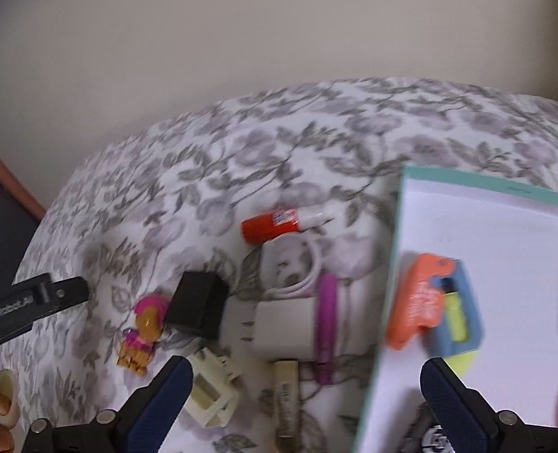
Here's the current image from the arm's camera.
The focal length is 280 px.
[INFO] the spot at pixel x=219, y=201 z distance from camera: 0.316 m.
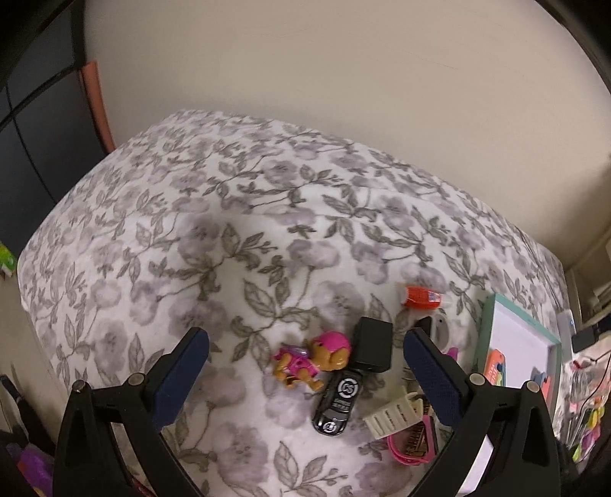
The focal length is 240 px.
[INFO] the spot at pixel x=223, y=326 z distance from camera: 0.240 m.
